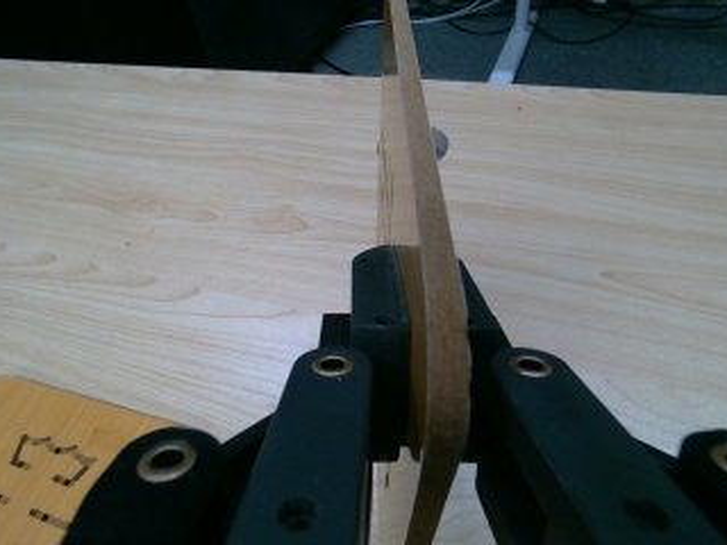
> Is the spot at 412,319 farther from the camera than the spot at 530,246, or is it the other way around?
The spot at 530,246.
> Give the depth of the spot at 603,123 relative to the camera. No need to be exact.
13 inches.
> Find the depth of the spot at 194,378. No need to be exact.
10 inches.
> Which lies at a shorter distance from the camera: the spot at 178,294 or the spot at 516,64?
The spot at 178,294.
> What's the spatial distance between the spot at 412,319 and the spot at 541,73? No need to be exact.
62 inches.
